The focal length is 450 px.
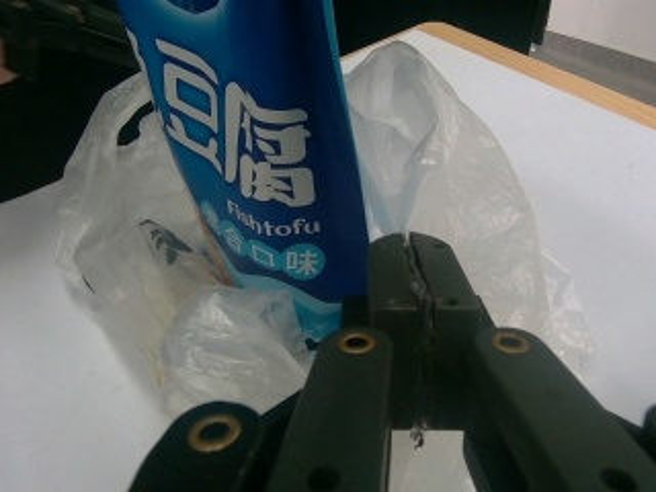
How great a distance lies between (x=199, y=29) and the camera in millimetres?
133

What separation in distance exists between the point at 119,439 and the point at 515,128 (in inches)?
13.52

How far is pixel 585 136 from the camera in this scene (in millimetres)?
334

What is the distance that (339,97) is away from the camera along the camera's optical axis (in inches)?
4.24

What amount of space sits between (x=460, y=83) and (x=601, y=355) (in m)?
0.28

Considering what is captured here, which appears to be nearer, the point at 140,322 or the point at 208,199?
the point at 208,199

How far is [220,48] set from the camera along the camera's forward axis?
0.13 m

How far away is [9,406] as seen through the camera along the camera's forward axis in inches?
9.99

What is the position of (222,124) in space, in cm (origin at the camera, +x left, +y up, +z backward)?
(3.3, 3.9, -14.4)

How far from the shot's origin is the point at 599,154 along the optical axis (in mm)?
317

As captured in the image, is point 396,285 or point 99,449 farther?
point 99,449

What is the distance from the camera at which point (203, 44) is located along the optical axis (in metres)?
0.14

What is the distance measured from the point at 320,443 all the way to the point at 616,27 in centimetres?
186.7

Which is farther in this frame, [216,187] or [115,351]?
[115,351]

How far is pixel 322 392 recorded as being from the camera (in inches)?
2.38

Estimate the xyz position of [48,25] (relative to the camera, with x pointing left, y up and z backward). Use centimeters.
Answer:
(16.1, 12.8, -27.3)

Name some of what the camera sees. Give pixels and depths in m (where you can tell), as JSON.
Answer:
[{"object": "clear plastic bag", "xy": [242, 308]}, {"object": "blue pouch", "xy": [251, 154], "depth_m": 0.135}]

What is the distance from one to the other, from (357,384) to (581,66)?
1834 mm
